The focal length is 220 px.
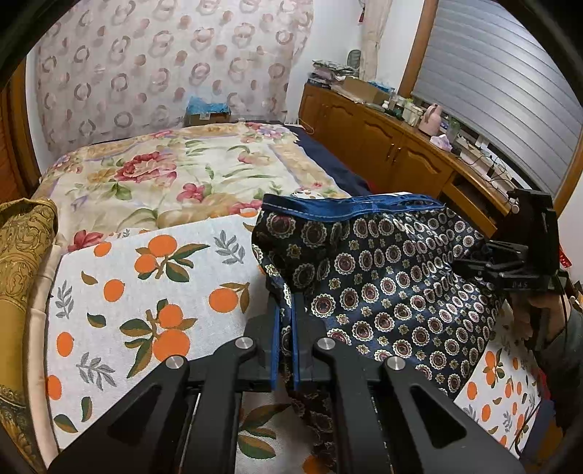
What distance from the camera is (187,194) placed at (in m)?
0.626

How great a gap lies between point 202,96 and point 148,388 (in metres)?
1.906

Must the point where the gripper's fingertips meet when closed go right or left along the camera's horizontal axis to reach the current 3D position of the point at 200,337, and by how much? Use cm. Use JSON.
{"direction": "left", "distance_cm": 5.8}

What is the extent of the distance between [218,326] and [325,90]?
196.6cm

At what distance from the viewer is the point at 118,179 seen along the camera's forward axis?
616 mm

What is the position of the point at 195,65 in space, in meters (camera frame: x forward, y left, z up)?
(1.184, 0.673, 1.333)

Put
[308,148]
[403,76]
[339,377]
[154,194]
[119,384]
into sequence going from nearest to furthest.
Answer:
1. [339,377]
2. [119,384]
3. [154,194]
4. [308,148]
5. [403,76]

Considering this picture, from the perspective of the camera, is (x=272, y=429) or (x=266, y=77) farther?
(x=266, y=77)

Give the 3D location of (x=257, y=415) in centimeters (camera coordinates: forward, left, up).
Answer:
(11.1, 1.8, -10.8)

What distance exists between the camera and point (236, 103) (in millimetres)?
1560

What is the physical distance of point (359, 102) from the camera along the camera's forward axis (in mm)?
1334

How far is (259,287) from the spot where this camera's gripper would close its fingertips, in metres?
0.050

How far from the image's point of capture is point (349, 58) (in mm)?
1533

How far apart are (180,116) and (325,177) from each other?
4.434ft

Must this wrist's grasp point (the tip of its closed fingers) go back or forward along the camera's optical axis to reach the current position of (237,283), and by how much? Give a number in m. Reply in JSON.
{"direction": "forward", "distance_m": 0.044}

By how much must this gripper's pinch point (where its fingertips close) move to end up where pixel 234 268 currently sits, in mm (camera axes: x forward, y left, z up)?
(54, 42, 15)

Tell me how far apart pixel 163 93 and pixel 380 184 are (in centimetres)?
172.4

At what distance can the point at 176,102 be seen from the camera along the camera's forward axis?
1328 millimetres

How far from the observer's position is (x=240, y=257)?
19.3 centimetres

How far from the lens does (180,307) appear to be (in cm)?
14.8

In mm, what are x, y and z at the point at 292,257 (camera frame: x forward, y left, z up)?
(130, -4, -7)

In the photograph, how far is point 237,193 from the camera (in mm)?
672

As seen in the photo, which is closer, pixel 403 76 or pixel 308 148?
pixel 308 148

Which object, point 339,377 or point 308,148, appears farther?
point 308,148

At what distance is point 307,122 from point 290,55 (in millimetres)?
661

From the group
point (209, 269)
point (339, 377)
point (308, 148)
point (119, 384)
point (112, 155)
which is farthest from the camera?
point (308, 148)

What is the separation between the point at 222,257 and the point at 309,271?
0.086 m
